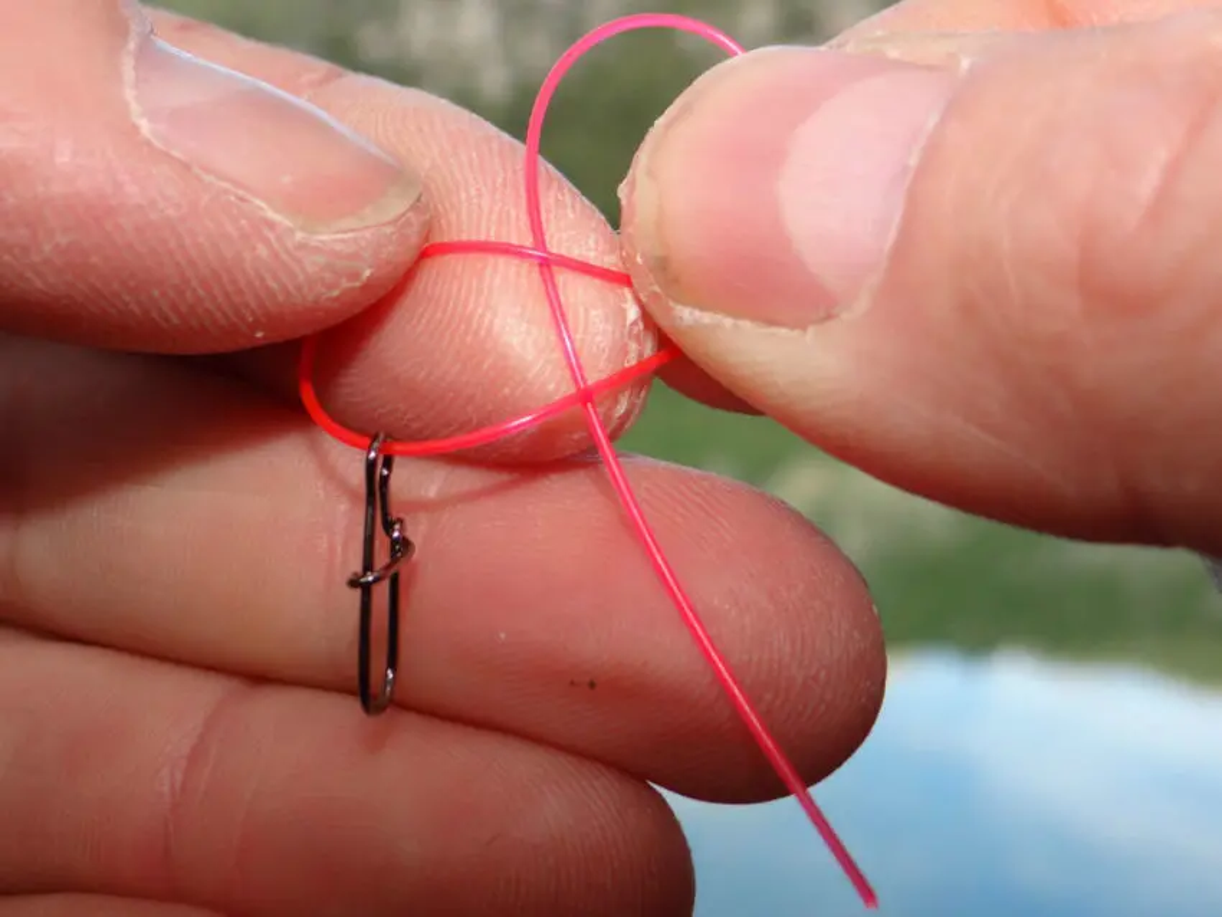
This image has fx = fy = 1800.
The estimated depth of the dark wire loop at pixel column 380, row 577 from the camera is 0.09 m.
